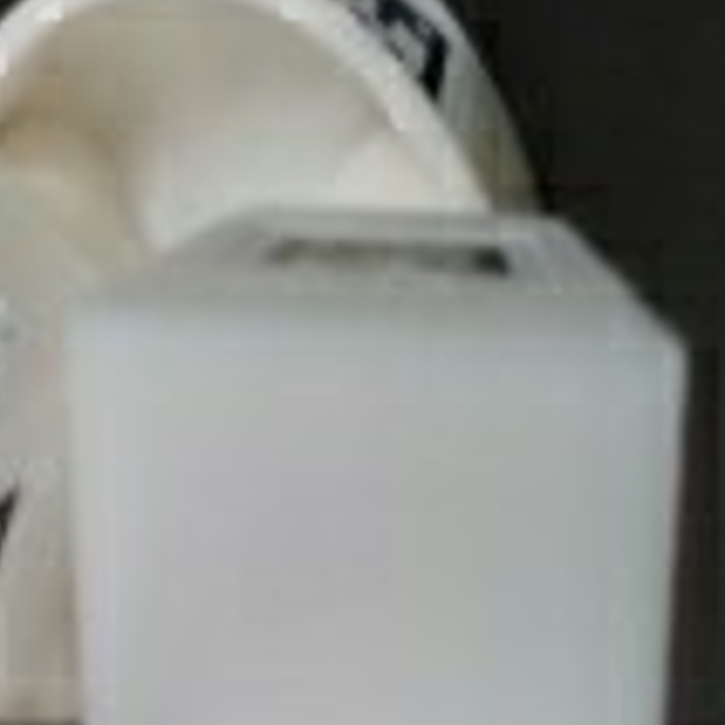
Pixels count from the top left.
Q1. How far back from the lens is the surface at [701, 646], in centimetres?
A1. Its depth is about 16.9 centimetres.

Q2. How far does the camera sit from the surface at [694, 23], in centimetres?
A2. It's about 15.0 centimetres away.

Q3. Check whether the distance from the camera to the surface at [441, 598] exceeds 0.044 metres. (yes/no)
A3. yes

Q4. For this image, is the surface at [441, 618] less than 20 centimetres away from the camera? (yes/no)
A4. yes

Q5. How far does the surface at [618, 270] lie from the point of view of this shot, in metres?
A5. Approximately 0.159 metres.

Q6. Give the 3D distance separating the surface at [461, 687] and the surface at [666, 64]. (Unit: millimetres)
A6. My estimate is 95 millimetres.

